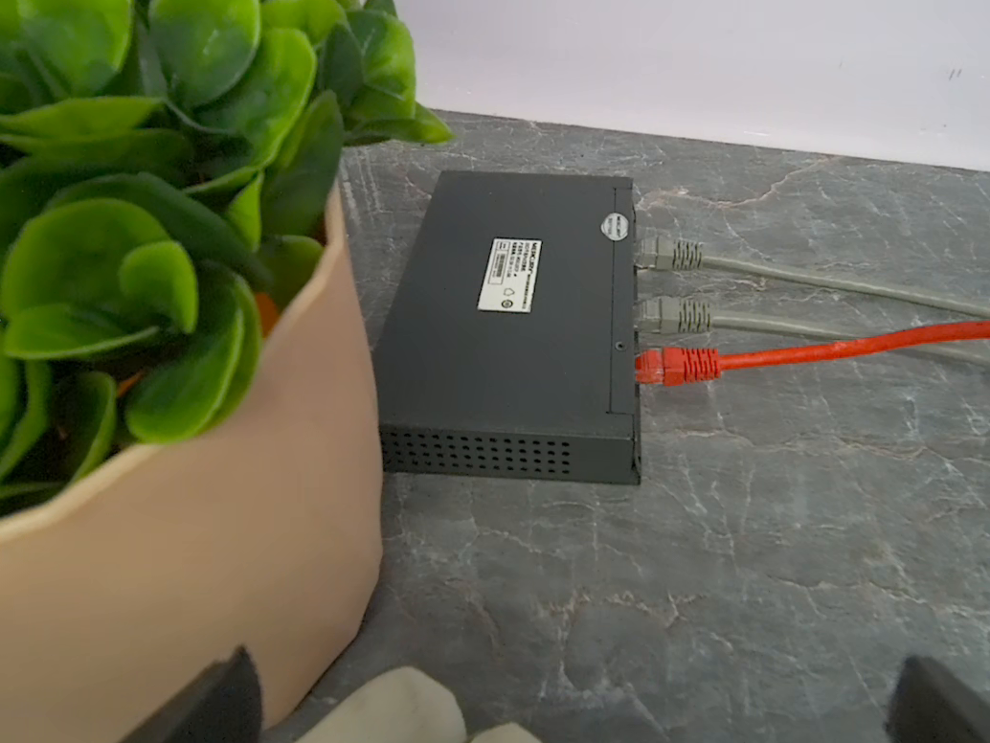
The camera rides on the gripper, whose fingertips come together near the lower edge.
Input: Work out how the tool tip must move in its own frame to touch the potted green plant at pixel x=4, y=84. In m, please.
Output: left by 0.075 m / up by 0.076 m / forward by 0.033 m
